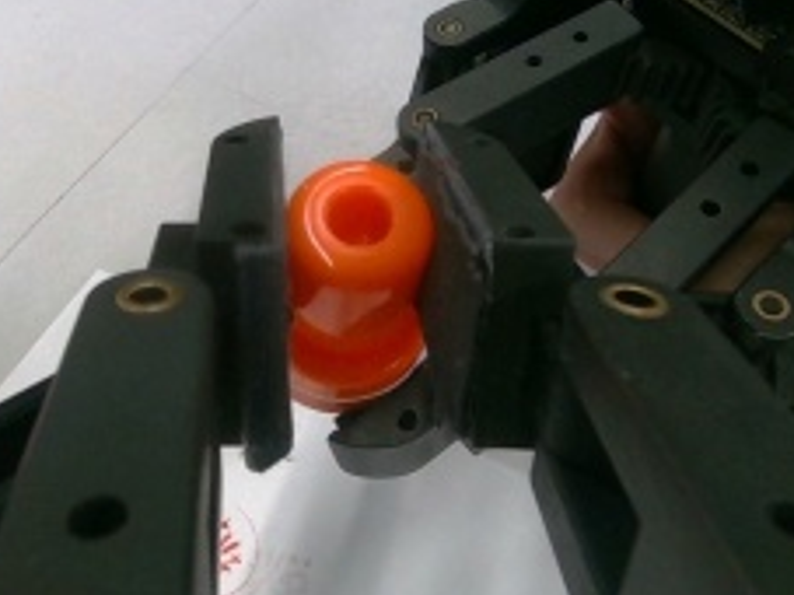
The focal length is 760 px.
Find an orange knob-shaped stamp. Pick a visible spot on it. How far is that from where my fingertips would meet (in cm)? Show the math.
Where the fingertips would meet: pixel (330, 226), depth ≈ 10.8 cm
Orange knob-shaped stamp: pixel (362, 232), depth ≈ 9.8 cm
Forward = object depth − fingertip depth = 9.8 − 10.8 = -1.0 cm
Right of the fingertips ≈ 0.4 cm
Down from the fingertips ≈ 0.1 cm
Distance = √(forward² + right² + down²) = √((-1.0)² + 0.4² + 0.1²) = 1.1 cm
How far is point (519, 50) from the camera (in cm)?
14.1
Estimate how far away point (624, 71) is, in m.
0.144
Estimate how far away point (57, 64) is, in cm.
26.5
